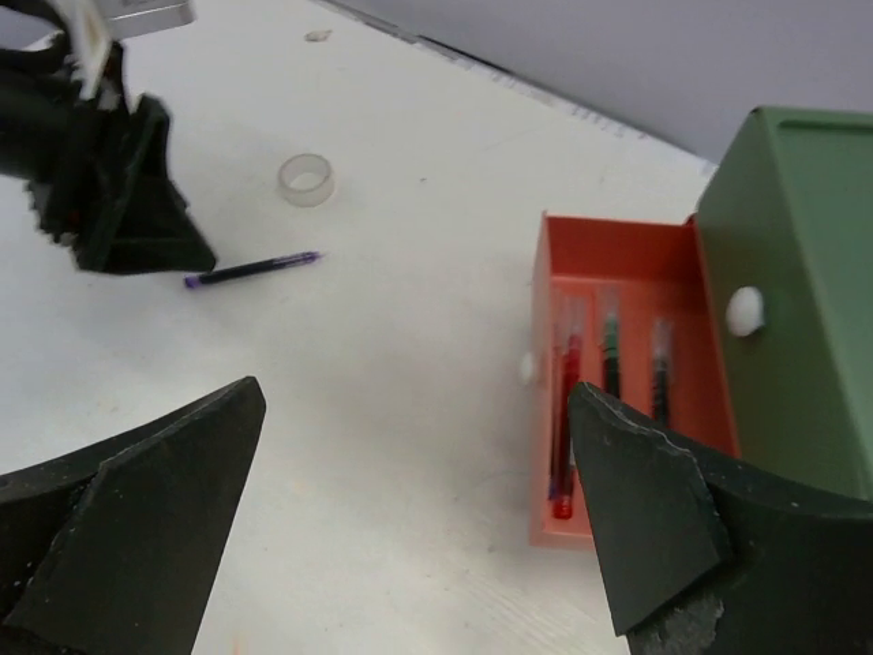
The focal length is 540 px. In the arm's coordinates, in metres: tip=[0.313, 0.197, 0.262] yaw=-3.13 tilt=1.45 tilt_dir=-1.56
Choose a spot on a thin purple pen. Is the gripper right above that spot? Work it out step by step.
Thin purple pen: pixel (304, 258)
Where the gripper would land: (429, 553)
Gap right in the image ≈ -0.111 m
Gap up in the image ≈ 0.241 m
Image right, in the arm's axes = (cos(yaw), sin(yaw)) = (cos(-3.13), sin(-3.13)) = (-1.000, -0.012)
Image up, in the arm's axes = (-sin(yaw), cos(yaw)) = (0.012, -1.000)
Move = gap right × image right + gap up × image up = -0.111 × (-1.000, -0.012) + 0.241 × (0.012, -1.000) = (0.114, -0.240) m
Goal = tip + move = (0.313, 0.197) + (0.114, -0.240) = (0.427, -0.043) m
Distance to move = √(0.114² + (-0.240)²) = 0.266 m
Lined up (within 0.02 m)? 0.266 ≥ 0.02, so no
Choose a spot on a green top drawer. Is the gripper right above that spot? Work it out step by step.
Green top drawer: pixel (786, 205)
Where the gripper would land: (429, 553)
Gap right in the image ≈ 0.147 m
Gap up in the image ≈ 0.093 m
Image right, in the arm's axes = (cos(yaw), sin(yaw)) = (cos(-3.13), sin(-3.13)) = (-1.000, -0.012)
Image up, in the arm's axes = (-sin(yaw), cos(yaw)) = (0.012, -1.000)
Move = gap right × image right + gap up × image up = 0.147 × (-1.000, -0.012) + 0.093 × (0.012, -1.000) = (-0.146, -0.095) m
Goal = tip + move = (0.313, 0.197) + (-0.146, -0.095) = (0.167, 0.102) m
Distance to move = √((-0.146)² + (-0.095)²) = 0.174 m
Lined up (within 0.02 m)? 0.174 ≥ 0.02, so no
